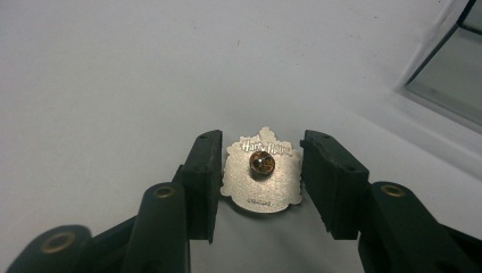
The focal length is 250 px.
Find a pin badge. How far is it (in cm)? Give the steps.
Location: (262, 179)
Edges: (224, 170), (300, 170)
Apparent size = 300 - 224 = 76 px
Physical size ≈ 2.8 cm
Depth = focal length * physical size / apparent size = 250 * 2.8 / 76 = 9.2 cm
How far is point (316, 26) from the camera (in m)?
0.155
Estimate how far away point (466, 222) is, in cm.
9.8
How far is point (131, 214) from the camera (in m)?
0.103
